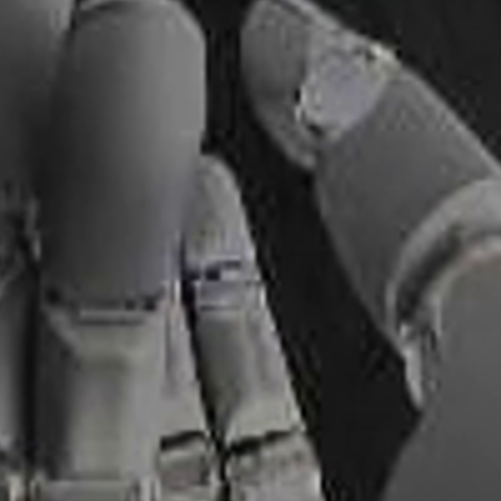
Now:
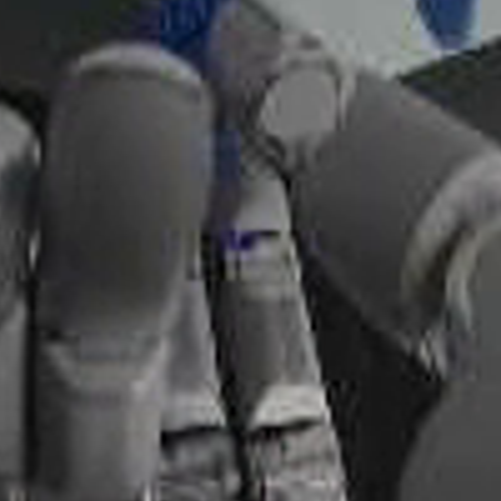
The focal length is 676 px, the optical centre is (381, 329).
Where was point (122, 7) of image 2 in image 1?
out of view
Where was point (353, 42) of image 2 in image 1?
out of view
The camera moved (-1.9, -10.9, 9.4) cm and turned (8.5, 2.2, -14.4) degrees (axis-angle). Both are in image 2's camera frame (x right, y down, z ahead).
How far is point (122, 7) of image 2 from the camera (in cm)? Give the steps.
In image 1: out of view, so can't triangulate
Depth: about 21.1 cm
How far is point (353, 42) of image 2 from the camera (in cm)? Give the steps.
In image 1: out of view, so can't triangulate
Depth: about 26.6 cm
